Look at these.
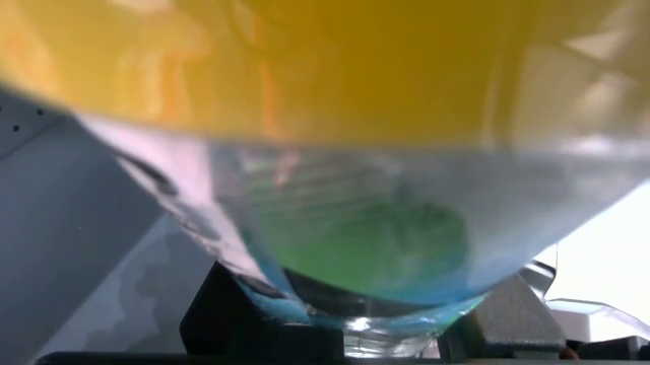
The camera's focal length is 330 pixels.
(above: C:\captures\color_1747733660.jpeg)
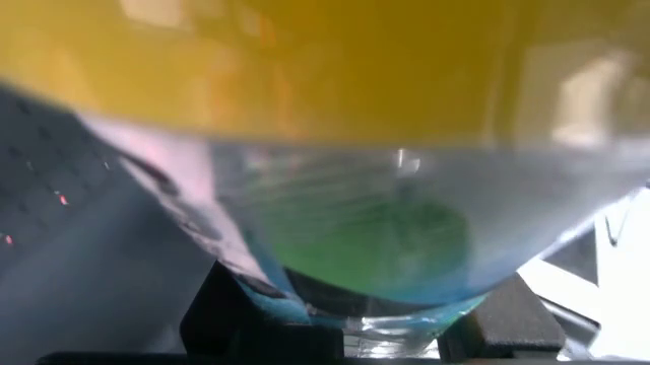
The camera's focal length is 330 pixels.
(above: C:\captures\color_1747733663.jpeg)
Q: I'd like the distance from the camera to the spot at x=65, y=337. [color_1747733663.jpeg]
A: I'd say 0.240 m.
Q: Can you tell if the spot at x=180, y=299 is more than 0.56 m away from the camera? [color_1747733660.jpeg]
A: No.
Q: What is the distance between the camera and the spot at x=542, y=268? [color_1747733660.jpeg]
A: Looks like 0.360 m.
